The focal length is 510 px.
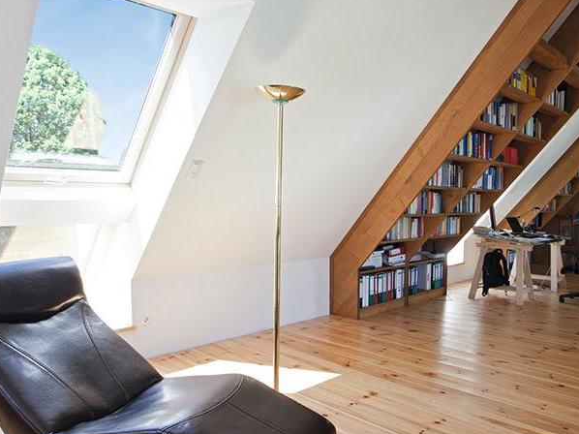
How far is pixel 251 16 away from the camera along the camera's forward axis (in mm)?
2274

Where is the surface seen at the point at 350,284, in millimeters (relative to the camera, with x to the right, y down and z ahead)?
(537, 597, 4494)

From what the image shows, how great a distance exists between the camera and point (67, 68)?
264 cm

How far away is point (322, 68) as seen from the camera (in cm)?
279

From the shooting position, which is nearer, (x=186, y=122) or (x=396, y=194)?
(x=186, y=122)

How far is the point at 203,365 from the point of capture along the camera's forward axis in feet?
10.7

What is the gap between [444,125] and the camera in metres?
3.86

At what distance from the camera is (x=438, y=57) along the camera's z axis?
3321mm

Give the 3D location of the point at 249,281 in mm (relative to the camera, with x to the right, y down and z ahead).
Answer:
(-320, 512, 4032)

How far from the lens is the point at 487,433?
2.35m

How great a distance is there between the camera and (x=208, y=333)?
12.3 feet

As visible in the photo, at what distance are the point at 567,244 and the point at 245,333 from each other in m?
4.71

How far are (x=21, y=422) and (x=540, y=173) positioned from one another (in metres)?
6.30

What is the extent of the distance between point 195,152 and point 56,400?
1.49 m

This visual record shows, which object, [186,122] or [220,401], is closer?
[220,401]

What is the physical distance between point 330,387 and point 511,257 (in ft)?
16.1

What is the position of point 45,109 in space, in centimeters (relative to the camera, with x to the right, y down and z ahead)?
(-130, -57, 267)

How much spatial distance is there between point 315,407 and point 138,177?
1.71 meters

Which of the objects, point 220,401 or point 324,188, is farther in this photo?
point 324,188

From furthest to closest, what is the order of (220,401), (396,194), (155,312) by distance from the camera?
(396,194) → (155,312) → (220,401)

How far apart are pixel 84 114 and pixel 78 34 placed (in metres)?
0.45

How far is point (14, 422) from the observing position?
1.53 metres

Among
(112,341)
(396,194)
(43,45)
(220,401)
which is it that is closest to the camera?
(220,401)
